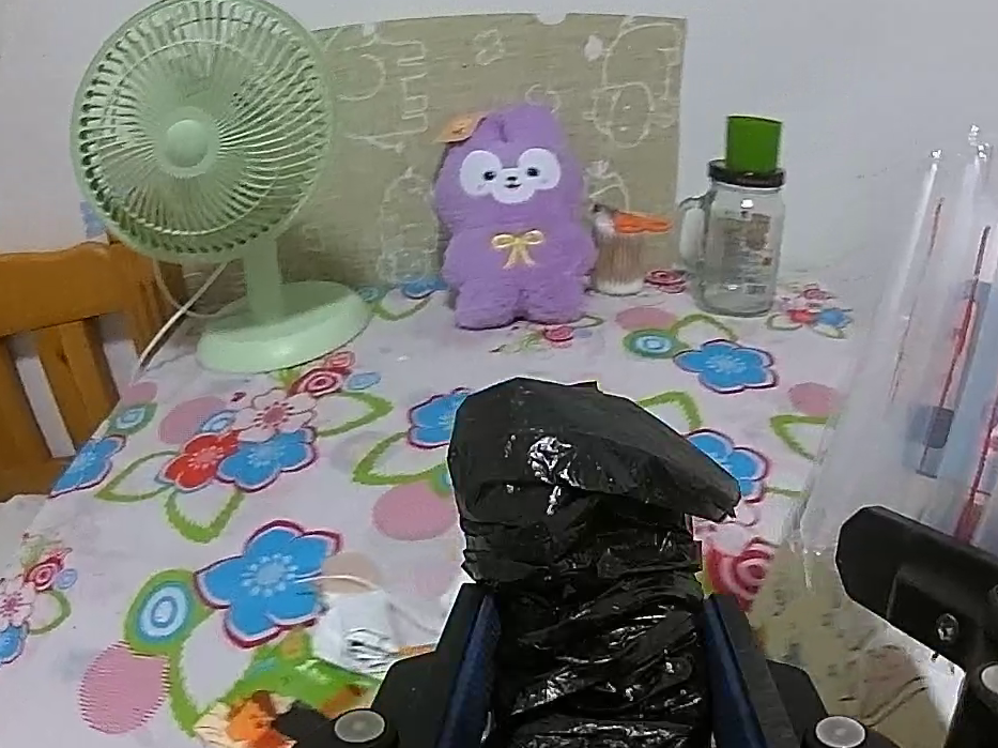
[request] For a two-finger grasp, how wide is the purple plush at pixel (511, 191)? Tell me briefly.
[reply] About 5.1 in across.
